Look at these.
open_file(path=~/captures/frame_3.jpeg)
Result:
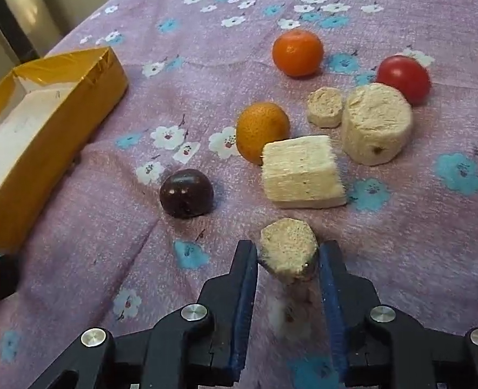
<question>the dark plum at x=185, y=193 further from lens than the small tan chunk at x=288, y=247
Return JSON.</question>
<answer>{"value": true}</answer>
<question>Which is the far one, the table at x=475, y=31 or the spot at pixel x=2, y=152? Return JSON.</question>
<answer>{"value": "spot at pixel x=2, y=152"}</answer>
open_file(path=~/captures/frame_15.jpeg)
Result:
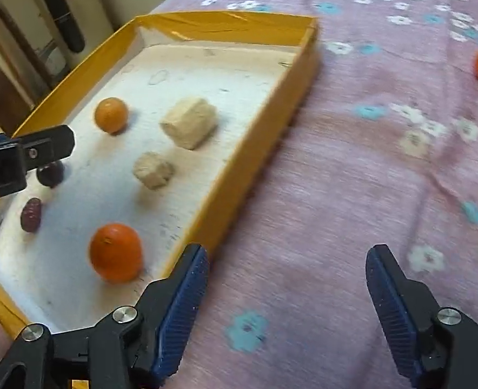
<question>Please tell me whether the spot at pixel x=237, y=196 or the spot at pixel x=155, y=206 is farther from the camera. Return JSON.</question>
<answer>{"value": "spot at pixel x=155, y=206"}</answer>
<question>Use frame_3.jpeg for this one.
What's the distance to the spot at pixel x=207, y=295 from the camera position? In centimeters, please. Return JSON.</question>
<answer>{"value_cm": 9.3}</answer>
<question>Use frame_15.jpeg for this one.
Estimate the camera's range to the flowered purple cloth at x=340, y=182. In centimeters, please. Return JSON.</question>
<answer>{"value_cm": 20.5}</answer>
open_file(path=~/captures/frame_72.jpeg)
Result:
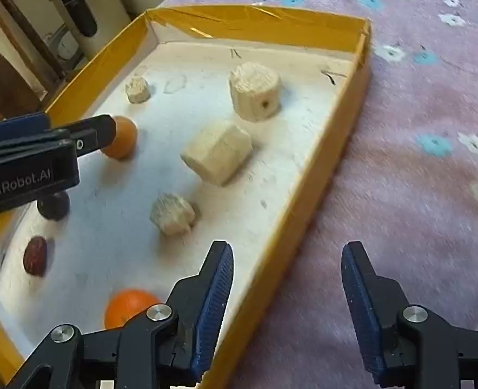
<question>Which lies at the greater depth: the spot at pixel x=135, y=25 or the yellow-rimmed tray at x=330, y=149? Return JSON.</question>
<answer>{"value": "spot at pixel x=135, y=25"}</answer>
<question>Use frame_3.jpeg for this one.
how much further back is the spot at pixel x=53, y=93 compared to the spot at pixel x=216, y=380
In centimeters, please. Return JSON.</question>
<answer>{"value_cm": 26.5}</answer>
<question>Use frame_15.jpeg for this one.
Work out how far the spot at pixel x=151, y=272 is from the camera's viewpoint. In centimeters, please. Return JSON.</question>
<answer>{"value_cm": 20.0}</answer>
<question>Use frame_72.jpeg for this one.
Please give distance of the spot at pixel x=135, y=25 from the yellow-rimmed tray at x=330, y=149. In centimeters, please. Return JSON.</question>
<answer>{"value_cm": 24.3}</answer>
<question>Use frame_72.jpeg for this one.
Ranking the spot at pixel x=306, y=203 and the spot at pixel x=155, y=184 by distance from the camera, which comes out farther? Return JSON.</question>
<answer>{"value": "spot at pixel x=155, y=184"}</answer>
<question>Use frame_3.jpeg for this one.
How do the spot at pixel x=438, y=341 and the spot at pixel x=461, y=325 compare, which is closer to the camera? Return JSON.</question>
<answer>{"value": "spot at pixel x=438, y=341"}</answer>
